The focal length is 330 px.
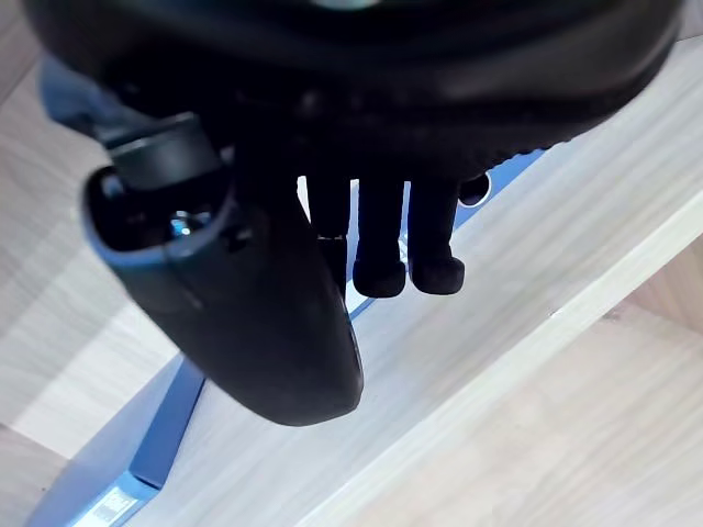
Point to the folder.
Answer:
(144, 450)

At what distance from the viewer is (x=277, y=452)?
0.20 m

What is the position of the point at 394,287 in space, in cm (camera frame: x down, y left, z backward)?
(0.8, -1.4, -12.6)

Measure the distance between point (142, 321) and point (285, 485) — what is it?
375mm

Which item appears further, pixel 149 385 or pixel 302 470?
pixel 149 385

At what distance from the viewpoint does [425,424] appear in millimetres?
142

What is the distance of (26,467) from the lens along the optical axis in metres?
0.47

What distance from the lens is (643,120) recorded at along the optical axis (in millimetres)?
174

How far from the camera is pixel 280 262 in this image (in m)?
0.05

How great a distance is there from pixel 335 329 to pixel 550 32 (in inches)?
2.27

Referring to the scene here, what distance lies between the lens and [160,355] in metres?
0.47

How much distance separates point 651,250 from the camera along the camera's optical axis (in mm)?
128

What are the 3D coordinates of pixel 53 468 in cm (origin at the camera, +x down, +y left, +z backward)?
(30.7, 46.2, -49.3)

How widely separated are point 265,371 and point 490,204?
0.21 metres

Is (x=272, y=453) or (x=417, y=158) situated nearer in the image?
(x=417, y=158)

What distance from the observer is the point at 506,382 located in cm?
13.8

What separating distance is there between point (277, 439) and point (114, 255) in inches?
8.08

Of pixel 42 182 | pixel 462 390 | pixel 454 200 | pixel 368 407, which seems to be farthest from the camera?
pixel 42 182
